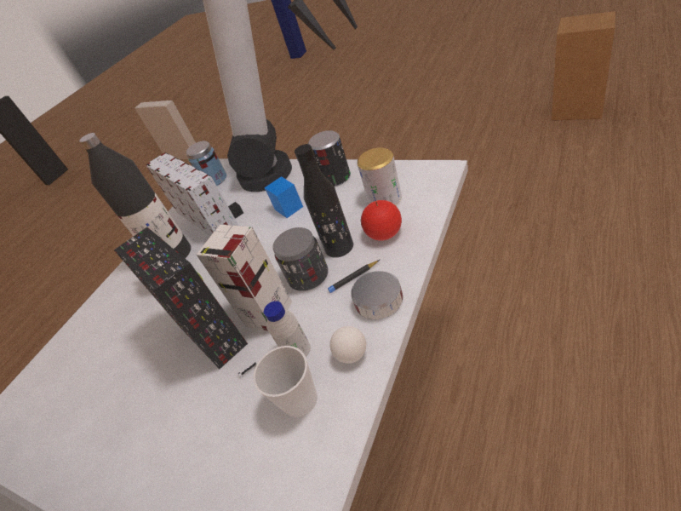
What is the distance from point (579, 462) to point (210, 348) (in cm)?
100.9

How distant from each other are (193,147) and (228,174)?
0.12 meters

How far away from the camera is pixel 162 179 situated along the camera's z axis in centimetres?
103.0

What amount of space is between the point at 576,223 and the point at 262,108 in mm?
1304

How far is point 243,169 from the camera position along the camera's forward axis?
1.09m

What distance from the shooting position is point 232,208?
106.4 centimetres

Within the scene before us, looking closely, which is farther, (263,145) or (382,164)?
(263,145)

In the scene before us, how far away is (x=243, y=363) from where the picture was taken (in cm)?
76.3

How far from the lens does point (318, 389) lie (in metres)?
0.69

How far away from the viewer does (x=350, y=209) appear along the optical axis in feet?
3.22

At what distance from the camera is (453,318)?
1.57 metres

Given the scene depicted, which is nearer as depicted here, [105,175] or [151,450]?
[151,450]

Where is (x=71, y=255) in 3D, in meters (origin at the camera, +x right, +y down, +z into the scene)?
(-1.523, -0.002, 2.545)

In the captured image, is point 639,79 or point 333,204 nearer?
point 333,204

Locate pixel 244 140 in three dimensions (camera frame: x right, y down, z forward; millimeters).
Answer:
(-221, -264, 1040)

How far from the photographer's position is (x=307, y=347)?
736 millimetres

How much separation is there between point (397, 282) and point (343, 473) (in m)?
0.30
